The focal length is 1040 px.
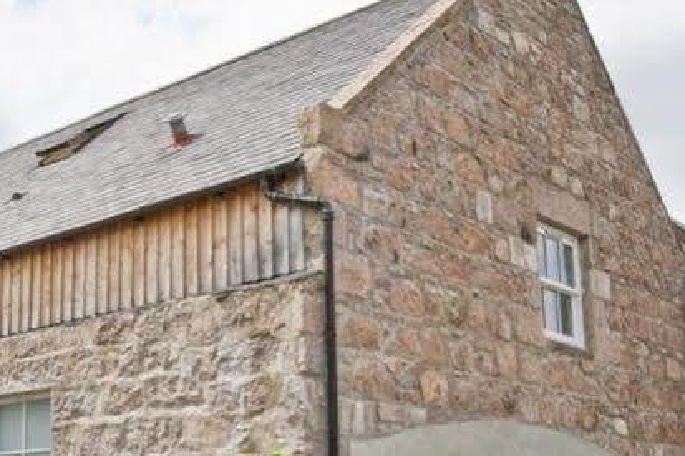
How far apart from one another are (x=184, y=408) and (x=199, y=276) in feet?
3.43

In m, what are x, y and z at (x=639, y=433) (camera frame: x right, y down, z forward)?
(3.11, 2.19, 11.29)

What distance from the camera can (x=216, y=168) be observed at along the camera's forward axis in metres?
8.59

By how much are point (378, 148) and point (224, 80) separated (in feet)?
15.5

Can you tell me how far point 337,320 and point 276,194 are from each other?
104 cm

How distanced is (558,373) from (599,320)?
127 centimetres

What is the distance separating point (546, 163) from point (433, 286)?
293 centimetres

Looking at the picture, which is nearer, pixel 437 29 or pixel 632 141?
pixel 437 29

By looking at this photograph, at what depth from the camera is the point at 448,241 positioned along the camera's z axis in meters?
9.06

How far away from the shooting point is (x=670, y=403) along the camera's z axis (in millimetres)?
12104

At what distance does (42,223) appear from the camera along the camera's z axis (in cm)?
994

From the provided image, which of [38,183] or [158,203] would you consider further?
[38,183]

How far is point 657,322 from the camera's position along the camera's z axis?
12.4 m

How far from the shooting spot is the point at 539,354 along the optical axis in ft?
32.6

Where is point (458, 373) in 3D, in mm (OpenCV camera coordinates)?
(948, 1213, 8698)

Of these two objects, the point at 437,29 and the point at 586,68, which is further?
the point at 586,68

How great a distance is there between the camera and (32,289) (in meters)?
9.42

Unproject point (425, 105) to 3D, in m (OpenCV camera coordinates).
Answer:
(0.69, -1.04, 9.28)

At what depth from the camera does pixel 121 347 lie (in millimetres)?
8470

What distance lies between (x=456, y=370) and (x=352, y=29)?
469cm

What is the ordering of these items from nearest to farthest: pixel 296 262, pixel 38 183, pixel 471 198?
pixel 296 262
pixel 471 198
pixel 38 183

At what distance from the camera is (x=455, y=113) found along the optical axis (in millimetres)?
9677

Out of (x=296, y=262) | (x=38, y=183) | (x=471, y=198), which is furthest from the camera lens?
(x=38, y=183)
